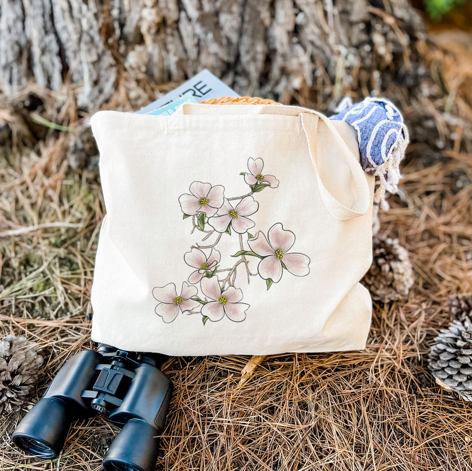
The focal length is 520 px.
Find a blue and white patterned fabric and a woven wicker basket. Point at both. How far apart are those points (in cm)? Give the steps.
Blue and white patterned fabric: pixel (378, 143), depth ≈ 73.0 cm
Woven wicker basket: pixel (238, 101), depth ≈ 78.5 cm
Offset in the image plane ≈ 21.0 cm
Depth offset = 78.5 - 73.0 = 5.5 cm
Total distance = sqrt(offset in the image plane^2 + depth offset^2) = sqrt(21.0^2 + 5.5^2) = 21.7 cm
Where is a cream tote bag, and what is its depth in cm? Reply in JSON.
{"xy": [231, 232], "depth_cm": 73.2}
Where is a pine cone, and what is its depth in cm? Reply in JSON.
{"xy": [389, 270], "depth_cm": 84.1}
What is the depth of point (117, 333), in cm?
72.1
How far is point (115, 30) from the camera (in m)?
0.963
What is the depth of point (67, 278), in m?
0.872
